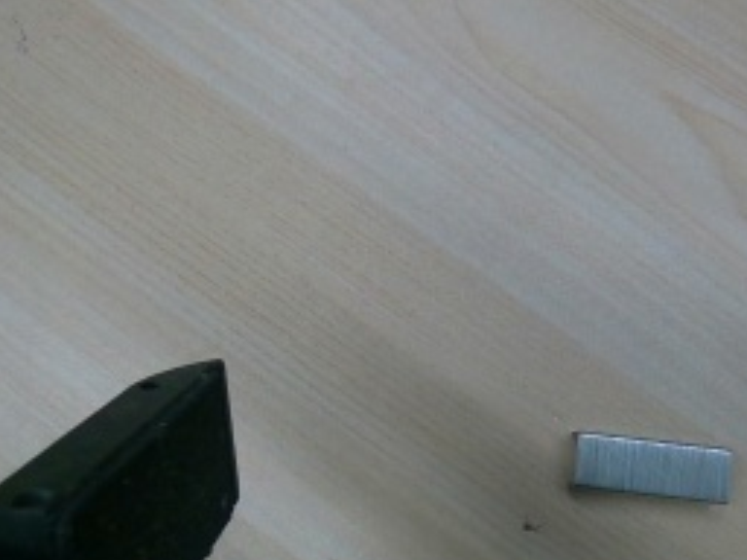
The longest side of the short silver metal strip is approximately 3.6 centimeters.
Measured across, the short silver metal strip comes to 1.2 centimeters.
The short silver metal strip lies at roughly 14.3 centimeters from the camera.
